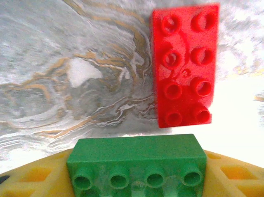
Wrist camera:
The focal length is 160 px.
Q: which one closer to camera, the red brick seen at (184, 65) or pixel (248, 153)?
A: red brick seen at (184, 65)
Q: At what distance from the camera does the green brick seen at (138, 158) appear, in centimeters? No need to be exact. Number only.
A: 7
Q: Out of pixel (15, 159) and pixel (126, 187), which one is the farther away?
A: pixel (15, 159)
